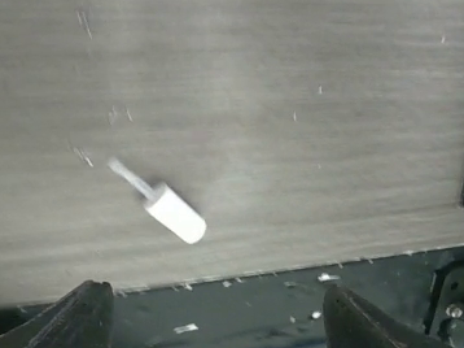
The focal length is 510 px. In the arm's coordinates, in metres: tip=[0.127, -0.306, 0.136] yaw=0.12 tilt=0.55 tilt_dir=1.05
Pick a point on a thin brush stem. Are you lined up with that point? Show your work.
Thin brush stem: at (132, 177)
Spot straight below the gripper: (135, 174)
Offset right in the picture ≈ -0.001 m
Offset up in the picture ≈ -0.001 m
Picture right, in the arm's axes = (cos(yaw), sin(yaw)) = (cos(0.12), sin(0.12)) = (0.993, 0.120)
Picture up, in the arm's axes = (-sin(yaw), cos(yaw)) = (-0.120, 0.993)
Move = offset right · picture right + offset up · picture up = -0.001 · (0.993, 0.120) + (-0.001) · (-0.120, 0.993) = (-0.001, -0.001) m
Goal = tip + move = (0.127, -0.306) + (-0.001, -0.001) = (0.126, -0.307) m
Distance to move = √((-0.001)² + (-0.001)²) = 0.001 m
Lined up (within 0.02 m)? 0.001 < 0.02, so yes
